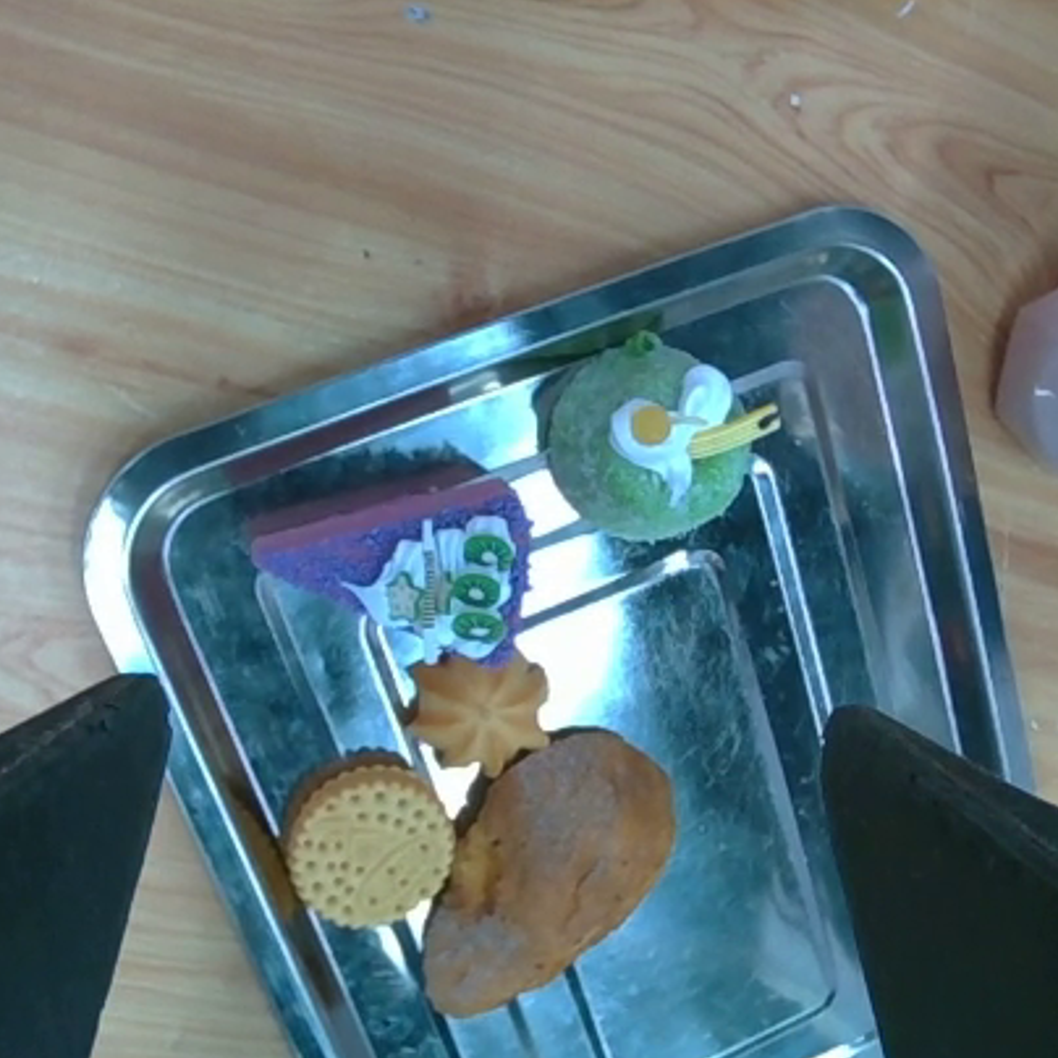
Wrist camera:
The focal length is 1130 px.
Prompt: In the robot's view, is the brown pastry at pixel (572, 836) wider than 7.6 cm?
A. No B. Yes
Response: A.

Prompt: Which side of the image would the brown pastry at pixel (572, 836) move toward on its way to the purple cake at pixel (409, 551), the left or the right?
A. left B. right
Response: A.

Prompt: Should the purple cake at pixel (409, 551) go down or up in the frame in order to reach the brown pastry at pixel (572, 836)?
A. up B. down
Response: B.

